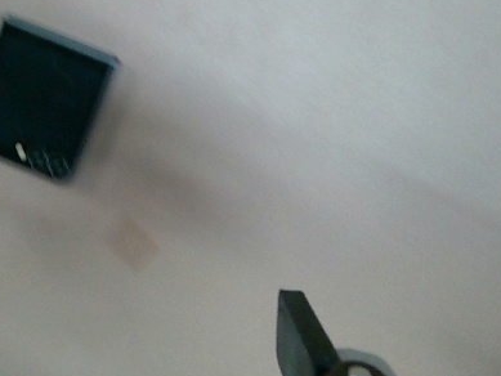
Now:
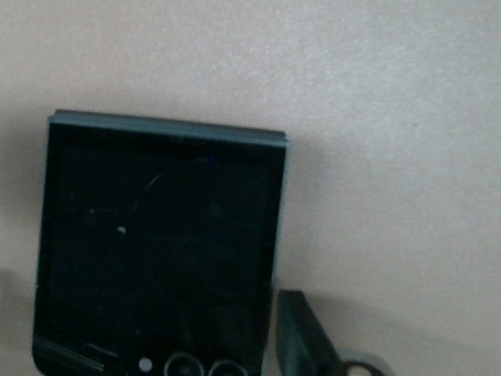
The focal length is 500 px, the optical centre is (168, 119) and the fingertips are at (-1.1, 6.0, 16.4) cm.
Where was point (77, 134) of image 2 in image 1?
[17, 32]
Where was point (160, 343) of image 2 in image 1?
[30, 139]
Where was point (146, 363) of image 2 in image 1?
[19, 147]
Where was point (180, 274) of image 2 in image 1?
[48, 110]
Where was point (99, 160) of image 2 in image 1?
[24, 45]
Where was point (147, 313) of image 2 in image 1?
[27, 124]
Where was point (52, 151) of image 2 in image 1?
[1, 37]
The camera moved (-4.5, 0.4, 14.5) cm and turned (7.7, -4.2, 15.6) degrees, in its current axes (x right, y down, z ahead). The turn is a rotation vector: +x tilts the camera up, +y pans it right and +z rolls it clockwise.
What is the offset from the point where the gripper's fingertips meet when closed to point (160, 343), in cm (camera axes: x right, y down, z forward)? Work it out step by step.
Match in image 1: (30, 139)
Lens distortion: small
Corrected for the turn = (30, 139) rotated by (-7.7, 4.2, -15.6) degrees = (86, 237)
Shift in y = 237 − 343 = -106 px
Pixels from centre = 237 − 119 = 118 px
Depth = (focal length × move down − pixels from centre × move ahead) / shift = (500 × 0.4 − 118 × 14.5) / (-106) = (200 − 1711) / (-106) = -1511 / (-106) = 14.3 cm
Right of the camera = (x − centre x) × depth / focal length = (160 − 168) × 14.3 / 500 = -0.2 cm
Down from the camera = (y − centre y) × depth / focal length = (343 − 119) × 14.3 / 500 = 6.4 cm
Offset = (right, down, depth) − fingertips = (-0.2, 6.4, 14.3) − (-1.1, 6.0, 16.4) = (0.9, 0.4, -2.1) cm
Between the fingers? yes
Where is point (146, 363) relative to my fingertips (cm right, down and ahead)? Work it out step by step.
Match in image 1: (19, 147)
Lens distortion: small
Corrected for the turn = (19, 147) rotated by (-7.7, 4.2, -15.6) degrees = (77, 248)
Shift in y = 248 − 363 = -115 px
Pixels from centre = 248 − 119 = 129 px
Depth = (focal length × move down − pixels from centre × move ahead) / shift = (500 × 0.4 − 129 × 14.5) / (-115) = (200 − 1870.5) / (-115) = -1670.5 / (-115) = 14.5 cm
Right of the camera = (x − centre x) × depth / focal length = (146 − 168) × 14.5 / 500 = -0.6 cm
Down from the camera = (y − centre y) × depth / focal length = (363 − 119) × 14.5 / 500 = 7.1 cm
Offset = (right, down, depth) − fingertips = (-0.6, 7.1, 14.5) − (-1.1, 6.0, 16.4) = (0.5, 1.1, -1.9) cm
Between the fingers? yes
